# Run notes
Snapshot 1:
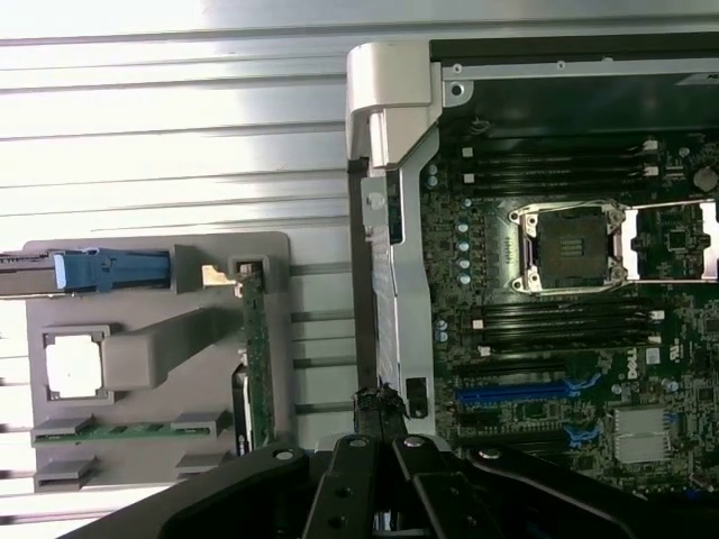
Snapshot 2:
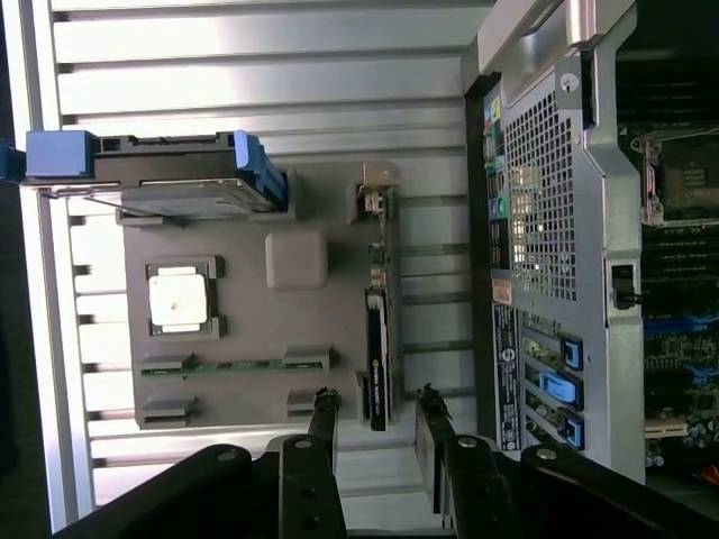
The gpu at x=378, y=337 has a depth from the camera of 28.1 centimetres.
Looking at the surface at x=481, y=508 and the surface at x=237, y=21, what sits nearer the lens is the surface at x=481, y=508.
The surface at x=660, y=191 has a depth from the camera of 34.4 centimetres.
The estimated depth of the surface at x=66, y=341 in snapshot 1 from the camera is 35.0 centimetres.
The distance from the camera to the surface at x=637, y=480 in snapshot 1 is 37.0 centimetres.
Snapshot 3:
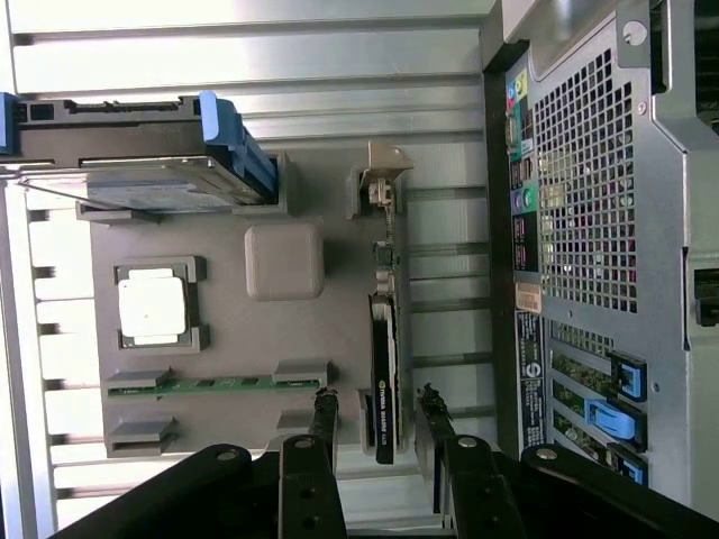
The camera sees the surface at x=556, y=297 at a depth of 24.3 centimetres.
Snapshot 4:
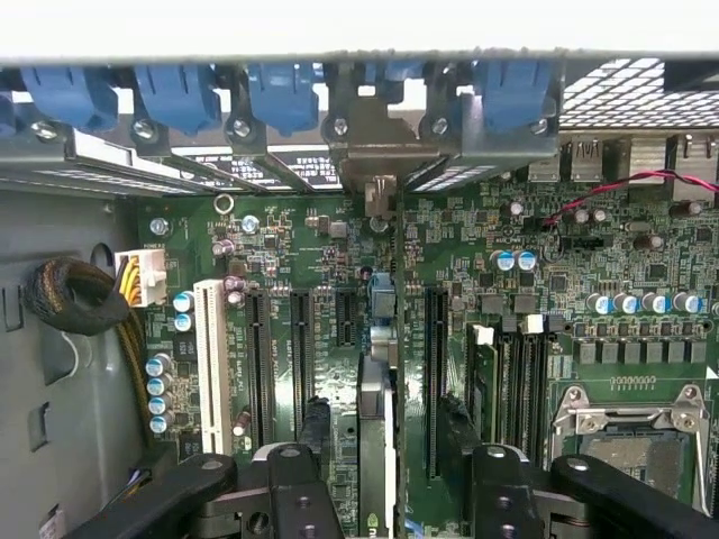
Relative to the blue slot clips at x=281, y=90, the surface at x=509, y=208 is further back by 11.6 centimetres.
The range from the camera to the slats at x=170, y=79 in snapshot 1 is 36.6 centimetres.
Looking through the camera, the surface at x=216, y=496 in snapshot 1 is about 8.4 centimetres away.
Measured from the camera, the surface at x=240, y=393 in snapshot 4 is 20.7 centimetres away.
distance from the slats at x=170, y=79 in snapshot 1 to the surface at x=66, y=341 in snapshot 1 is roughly 23.0 centimetres
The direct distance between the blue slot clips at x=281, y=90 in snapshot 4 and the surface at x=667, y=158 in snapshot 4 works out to 16.7 centimetres.
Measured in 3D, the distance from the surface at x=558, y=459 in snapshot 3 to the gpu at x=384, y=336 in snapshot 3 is 14.1 centimetres.
